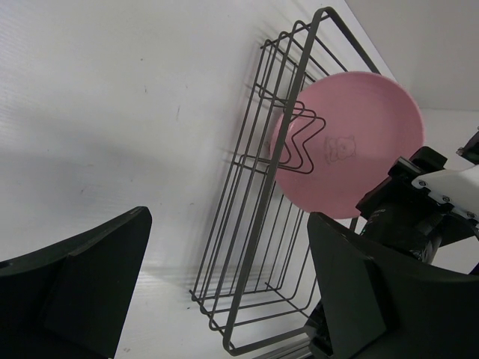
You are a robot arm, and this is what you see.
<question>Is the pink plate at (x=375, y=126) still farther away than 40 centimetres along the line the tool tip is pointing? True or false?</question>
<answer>False.</answer>
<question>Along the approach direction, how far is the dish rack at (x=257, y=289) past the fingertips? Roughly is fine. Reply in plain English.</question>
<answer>The gripper's remaining advance to be level with the dish rack is 10 centimetres.</answer>
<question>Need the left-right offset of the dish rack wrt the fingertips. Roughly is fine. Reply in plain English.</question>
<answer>To be in line with the dish rack, the fingertips should slide 4 centimetres right.</answer>
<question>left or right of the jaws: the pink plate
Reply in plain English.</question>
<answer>Aligning the TCP with the pink plate requires a shift to the right.</answer>
